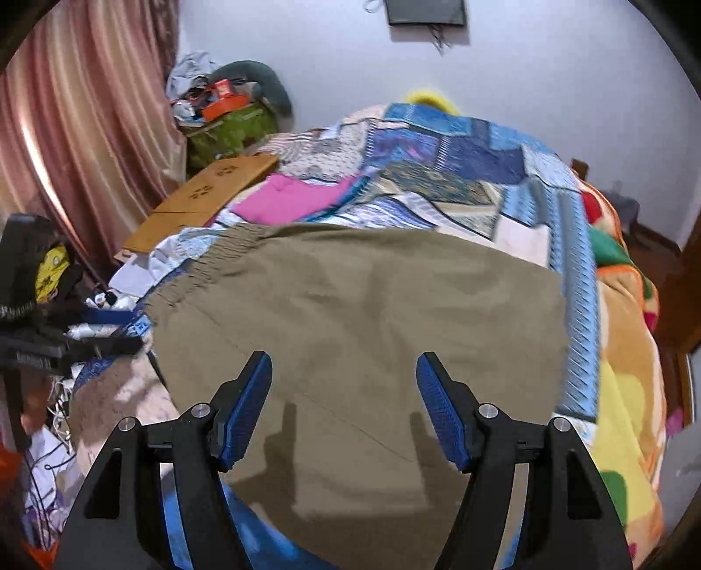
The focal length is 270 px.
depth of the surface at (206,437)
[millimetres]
64 mm.
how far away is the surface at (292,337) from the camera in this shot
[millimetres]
190 mm.
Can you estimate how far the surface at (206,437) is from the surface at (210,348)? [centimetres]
13.8 cm.
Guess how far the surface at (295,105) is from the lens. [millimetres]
1435 mm.
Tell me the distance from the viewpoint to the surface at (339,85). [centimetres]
125.3 cm.
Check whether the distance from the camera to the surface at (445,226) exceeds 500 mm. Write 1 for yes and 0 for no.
0
